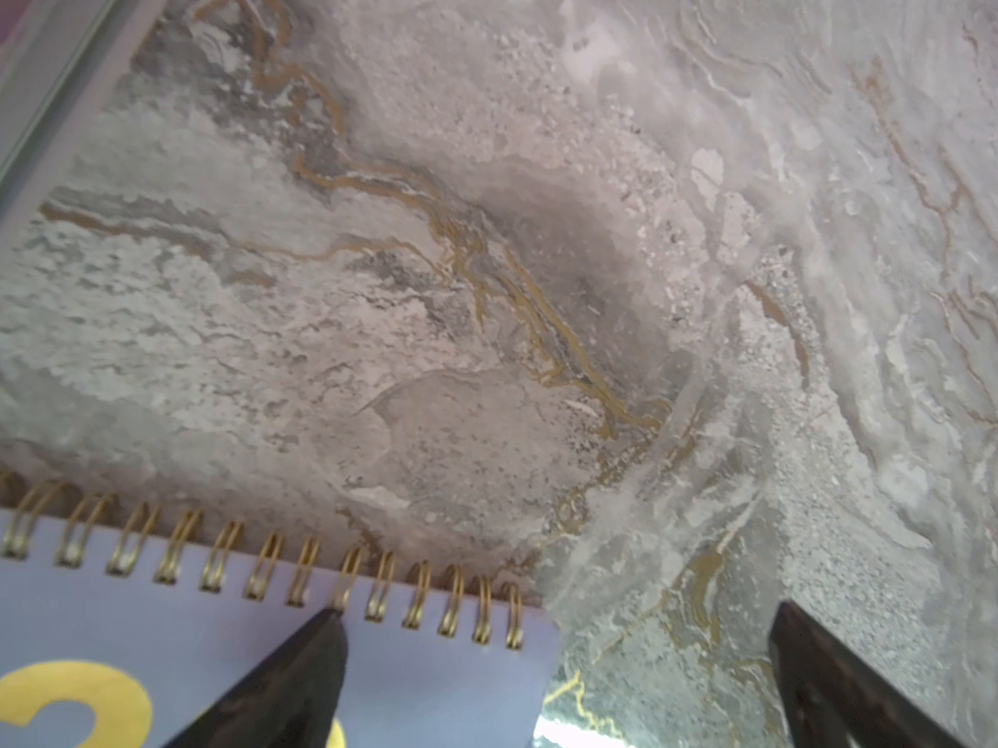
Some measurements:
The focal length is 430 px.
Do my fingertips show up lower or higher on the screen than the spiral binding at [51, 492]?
lower
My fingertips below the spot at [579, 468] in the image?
yes
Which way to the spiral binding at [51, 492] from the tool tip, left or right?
left
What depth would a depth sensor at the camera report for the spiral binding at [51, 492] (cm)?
9.5
